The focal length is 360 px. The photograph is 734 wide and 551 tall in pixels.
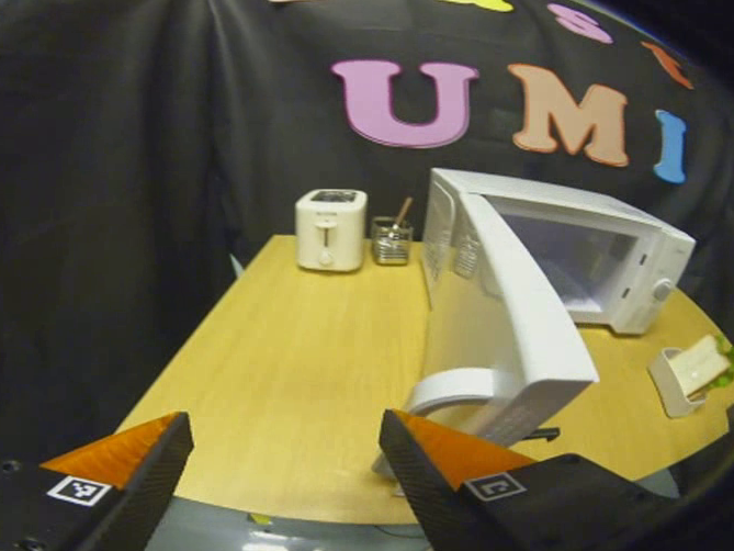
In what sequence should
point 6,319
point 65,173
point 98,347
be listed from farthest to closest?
point 98,347 → point 65,173 → point 6,319

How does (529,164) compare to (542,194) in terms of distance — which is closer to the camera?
(542,194)

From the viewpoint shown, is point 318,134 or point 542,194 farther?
point 318,134

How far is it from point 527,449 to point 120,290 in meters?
0.688

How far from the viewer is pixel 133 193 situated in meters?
0.522

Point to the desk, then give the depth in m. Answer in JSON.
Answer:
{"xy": [284, 373], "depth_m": 0.400}

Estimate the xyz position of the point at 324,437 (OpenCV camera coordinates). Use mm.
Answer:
(-35, 183, 315)

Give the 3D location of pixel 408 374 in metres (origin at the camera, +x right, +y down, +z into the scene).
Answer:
(0.056, 0.138, 0.419)

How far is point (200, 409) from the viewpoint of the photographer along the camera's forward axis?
322 mm

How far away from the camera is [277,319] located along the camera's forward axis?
510 millimetres

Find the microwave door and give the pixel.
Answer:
(504, 329)

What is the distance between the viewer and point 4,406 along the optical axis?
0.263 meters

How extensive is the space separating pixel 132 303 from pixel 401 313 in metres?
0.496

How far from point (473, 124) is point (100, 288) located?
2.788 feet

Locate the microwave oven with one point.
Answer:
(591, 252)

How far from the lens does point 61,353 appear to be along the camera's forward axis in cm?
38.8

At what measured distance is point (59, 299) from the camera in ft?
1.258

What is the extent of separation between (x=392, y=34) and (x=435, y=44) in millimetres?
100

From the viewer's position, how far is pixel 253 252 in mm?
885

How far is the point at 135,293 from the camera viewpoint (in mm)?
561
